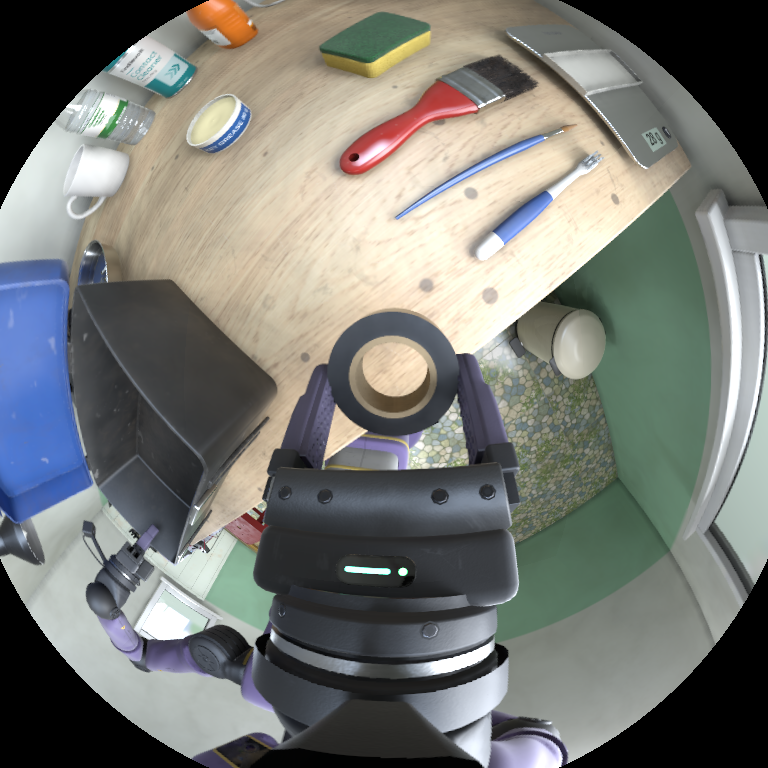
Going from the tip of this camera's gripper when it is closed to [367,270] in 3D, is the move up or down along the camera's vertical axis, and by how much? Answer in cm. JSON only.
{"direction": "up", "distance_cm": 8.3}

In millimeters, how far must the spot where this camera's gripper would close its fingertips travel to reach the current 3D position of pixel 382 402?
18

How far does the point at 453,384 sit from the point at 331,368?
0.057 meters

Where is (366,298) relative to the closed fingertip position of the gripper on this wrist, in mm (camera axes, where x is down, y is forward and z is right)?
(-61, 66, -19)

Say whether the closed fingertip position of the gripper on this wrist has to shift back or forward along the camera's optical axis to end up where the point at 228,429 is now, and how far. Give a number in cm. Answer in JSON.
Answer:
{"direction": "forward", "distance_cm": 1.8}

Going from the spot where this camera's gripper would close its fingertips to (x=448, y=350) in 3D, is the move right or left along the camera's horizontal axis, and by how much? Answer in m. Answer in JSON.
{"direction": "right", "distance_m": 0.023}

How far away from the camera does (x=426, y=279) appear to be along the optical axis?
186 mm

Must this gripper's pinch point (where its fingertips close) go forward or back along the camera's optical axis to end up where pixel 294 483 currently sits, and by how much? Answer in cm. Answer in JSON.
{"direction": "back", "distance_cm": 6.1}

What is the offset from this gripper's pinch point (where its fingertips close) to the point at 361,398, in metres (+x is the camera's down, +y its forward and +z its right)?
(0.014, -0.008, -0.016)

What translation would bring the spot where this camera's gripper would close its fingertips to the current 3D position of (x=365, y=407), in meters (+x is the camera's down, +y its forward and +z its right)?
(0.018, -0.007, -0.014)

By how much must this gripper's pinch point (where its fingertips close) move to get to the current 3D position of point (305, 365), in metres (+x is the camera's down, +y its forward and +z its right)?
(-0.010, 0.092, -0.076)

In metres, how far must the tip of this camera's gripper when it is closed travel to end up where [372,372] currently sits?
0.090

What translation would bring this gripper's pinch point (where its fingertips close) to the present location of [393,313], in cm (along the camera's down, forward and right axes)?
(-2.3, -2.5, -0.1)

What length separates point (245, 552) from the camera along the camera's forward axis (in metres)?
1.917

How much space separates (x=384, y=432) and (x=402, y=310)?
2.39 inches

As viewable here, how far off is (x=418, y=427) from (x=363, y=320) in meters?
0.058

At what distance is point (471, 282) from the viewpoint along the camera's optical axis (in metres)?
0.183

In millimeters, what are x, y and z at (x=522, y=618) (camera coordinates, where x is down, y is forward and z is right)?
(1628, 1033, 961)

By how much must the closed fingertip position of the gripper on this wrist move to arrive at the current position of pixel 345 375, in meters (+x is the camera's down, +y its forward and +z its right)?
(0.003, -0.012, -0.023)

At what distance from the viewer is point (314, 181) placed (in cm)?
16.0
